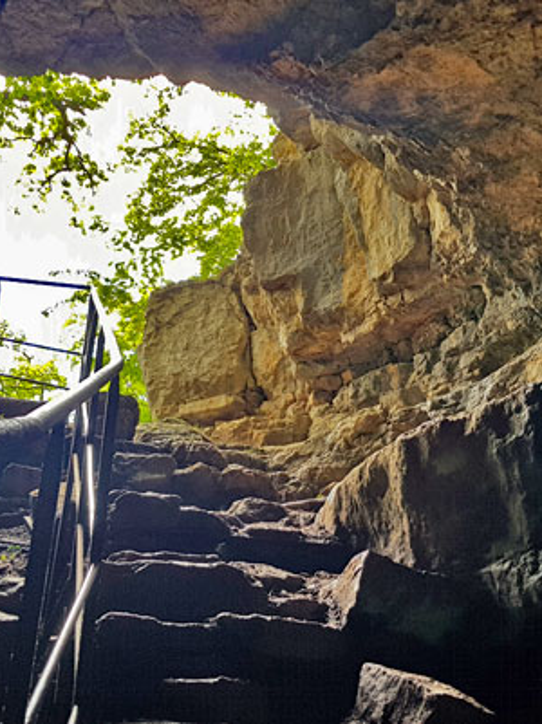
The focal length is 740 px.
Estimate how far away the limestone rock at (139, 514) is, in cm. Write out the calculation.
Edges: (108, 510), (179, 514)
Actual size ≈ 36.8 cm
Size in pixels = √((179 − 108)² + (514 − 510)²) = 71 px
Distance = focal length × actual size ÷ size in pixels = 740 × 36.8 ÷ 71 = 383.5 cm
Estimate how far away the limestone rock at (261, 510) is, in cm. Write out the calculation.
Edges: (227, 512), (285, 509)
Actual size ≈ 35.3 cm
Size in pixels = √((285 − 227)² + (512 − 509)²) = 58 px
Distance = focal length × actual size ÷ size in pixels = 740 × 35.3 ÷ 58 = 450.4 cm
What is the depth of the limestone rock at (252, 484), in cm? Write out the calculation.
Edges: (220, 480), (274, 482)
Actual size ≈ 36.7 cm
Size in pixels = √((274 − 220)² + (482 − 480)²) = 54 px
Distance = focal length × actual size ÷ size in pixels = 740 × 36.7 ÷ 54 = 502.9 cm
